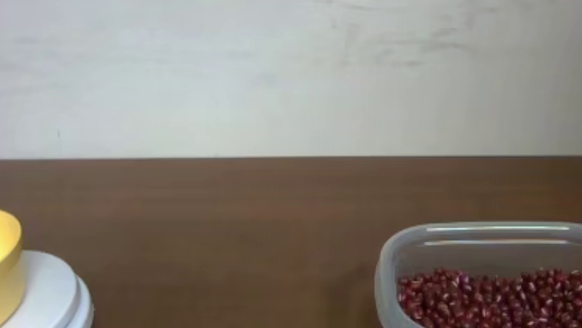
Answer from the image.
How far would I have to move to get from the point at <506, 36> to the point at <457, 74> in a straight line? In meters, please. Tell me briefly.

The point at <457, 74> lies at a distance from the point at <506, 36> of about 0.065 meters.

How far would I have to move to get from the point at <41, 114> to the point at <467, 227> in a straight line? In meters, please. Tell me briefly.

The point at <467, 227> lies at a distance from the point at <41, 114> of about 0.540 meters.

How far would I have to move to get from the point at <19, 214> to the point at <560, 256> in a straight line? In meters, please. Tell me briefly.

The point at <560, 256> lies at a distance from the point at <19, 214> of about 0.509 meters.

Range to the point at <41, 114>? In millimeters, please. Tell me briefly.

In this image, the depth of the point at <41, 114> is roughly 652 millimeters.

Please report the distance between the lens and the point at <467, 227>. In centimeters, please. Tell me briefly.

In camera coordinates, the point at <467, 227> has a depth of 32.5 centimeters.

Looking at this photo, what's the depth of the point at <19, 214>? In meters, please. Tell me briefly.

Seen from the camera, the point at <19, 214> lies at a depth of 0.543 meters.

